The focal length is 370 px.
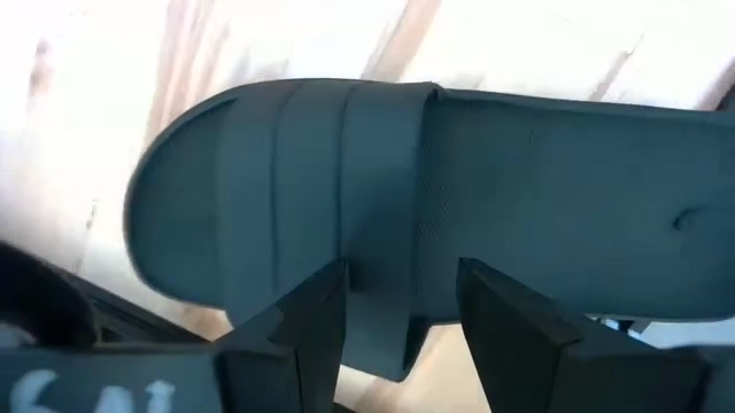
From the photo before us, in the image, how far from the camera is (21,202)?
18.2cm

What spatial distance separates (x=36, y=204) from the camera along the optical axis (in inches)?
7.15

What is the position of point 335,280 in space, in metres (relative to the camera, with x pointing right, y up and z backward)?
(-0.008, -0.016, -0.086)

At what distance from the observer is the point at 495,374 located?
0.265 feet

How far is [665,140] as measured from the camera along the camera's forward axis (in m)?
0.119

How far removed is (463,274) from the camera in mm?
99

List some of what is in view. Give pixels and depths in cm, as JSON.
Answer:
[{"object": "dark slide", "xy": [459, 195], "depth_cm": 12.7}]

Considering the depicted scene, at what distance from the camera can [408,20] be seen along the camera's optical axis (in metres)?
0.142

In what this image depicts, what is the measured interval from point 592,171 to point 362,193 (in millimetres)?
78

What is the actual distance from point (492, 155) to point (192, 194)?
11.1cm

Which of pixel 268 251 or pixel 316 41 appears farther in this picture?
pixel 316 41

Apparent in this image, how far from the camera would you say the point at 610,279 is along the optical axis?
0.426 feet

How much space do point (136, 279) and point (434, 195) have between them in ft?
0.522

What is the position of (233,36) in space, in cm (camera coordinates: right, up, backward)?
(-5.6, 7.1, -15.1)

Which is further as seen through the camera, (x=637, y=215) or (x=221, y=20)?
(x=221, y=20)

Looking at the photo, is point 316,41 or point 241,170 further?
point 316,41

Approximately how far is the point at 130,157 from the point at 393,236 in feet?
0.447

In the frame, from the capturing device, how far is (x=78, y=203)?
0.179 metres
